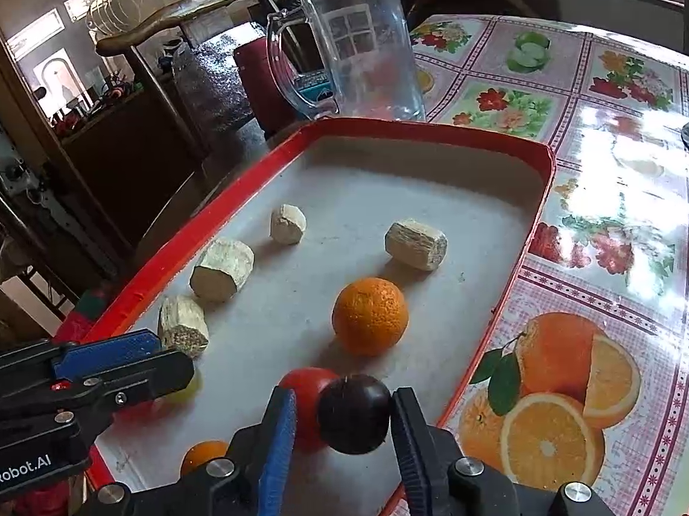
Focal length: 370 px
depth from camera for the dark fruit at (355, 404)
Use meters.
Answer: 0.115 m
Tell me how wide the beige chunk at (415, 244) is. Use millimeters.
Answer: 23 mm
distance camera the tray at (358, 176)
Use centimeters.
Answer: 27.0 cm
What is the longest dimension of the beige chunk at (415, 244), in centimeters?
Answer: 3.2 cm
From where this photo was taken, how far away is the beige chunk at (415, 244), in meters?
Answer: 0.183 m
